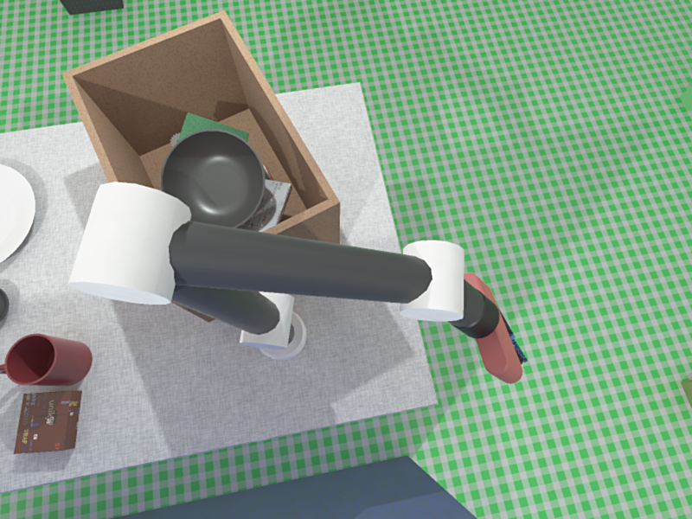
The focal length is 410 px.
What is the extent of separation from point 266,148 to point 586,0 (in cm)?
179.5

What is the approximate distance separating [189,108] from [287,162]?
0.226 metres

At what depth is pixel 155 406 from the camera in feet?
2.214

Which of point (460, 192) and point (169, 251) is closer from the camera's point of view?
point (169, 251)

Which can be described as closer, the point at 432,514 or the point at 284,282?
the point at 284,282

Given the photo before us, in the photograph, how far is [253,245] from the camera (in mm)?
315

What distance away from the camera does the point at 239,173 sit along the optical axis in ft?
2.231

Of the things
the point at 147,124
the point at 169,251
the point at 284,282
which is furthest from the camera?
the point at 147,124

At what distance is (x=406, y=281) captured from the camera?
0.384 m

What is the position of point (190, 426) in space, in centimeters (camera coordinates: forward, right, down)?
(66.7, -25.1, 26.9)

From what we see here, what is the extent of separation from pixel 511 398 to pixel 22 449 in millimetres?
1208

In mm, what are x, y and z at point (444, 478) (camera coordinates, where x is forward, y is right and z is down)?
(1208, 288, 643)

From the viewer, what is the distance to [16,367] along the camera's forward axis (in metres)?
0.621

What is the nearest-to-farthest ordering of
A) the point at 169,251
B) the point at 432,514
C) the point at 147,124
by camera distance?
1. the point at 169,251
2. the point at 432,514
3. the point at 147,124

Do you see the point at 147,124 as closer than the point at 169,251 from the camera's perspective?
No

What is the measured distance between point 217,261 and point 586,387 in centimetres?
136.6

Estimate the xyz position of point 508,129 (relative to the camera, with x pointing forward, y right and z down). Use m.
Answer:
(1.584, 0.623, -0.500)

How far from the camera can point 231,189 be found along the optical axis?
26.79 inches

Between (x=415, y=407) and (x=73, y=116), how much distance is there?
1654 mm

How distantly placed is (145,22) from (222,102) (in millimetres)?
1282

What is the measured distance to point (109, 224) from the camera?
10.50 inches

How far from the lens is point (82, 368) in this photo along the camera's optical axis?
0.671 metres

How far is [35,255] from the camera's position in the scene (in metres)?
0.750
